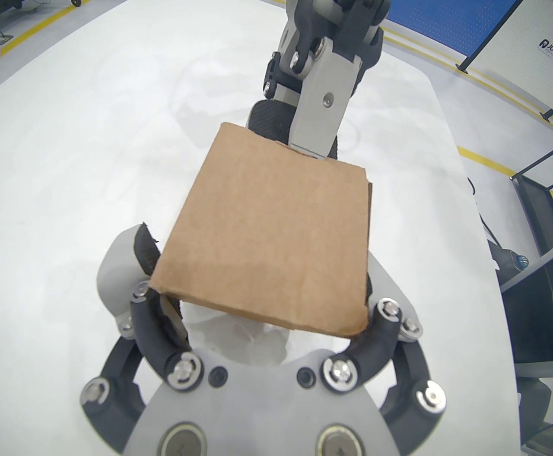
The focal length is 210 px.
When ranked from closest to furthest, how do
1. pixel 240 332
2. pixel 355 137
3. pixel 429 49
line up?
pixel 240 332 → pixel 355 137 → pixel 429 49

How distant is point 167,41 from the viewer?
265 millimetres

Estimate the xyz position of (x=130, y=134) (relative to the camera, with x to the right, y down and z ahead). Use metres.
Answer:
(-0.125, -0.091, 0.188)

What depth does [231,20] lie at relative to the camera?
0.33 m

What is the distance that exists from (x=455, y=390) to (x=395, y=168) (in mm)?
233

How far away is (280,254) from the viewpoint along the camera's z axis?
0.09 meters

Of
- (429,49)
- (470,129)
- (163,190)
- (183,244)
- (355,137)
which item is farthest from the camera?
(429,49)

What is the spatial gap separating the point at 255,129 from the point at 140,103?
168 mm

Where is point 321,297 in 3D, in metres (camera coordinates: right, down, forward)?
(0.023, 0.026, 0.081)

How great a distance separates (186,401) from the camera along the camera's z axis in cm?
5.1

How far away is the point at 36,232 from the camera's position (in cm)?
13.5

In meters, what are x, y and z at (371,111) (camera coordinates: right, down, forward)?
(0.161, -0.181, 0.302)

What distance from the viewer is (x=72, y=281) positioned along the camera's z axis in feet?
0.42

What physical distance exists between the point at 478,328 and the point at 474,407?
2.76 inches

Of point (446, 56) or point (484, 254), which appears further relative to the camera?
point (446, 56)

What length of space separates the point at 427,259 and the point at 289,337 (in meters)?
0.17

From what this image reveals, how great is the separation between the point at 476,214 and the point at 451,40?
10.878 feet

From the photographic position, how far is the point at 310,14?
8.7cm

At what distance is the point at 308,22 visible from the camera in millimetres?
88

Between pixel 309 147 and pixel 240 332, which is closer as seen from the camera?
pixel 309 147

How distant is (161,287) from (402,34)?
11.484 feet

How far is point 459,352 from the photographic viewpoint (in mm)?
166

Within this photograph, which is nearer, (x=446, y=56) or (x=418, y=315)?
(x=418, y=315)
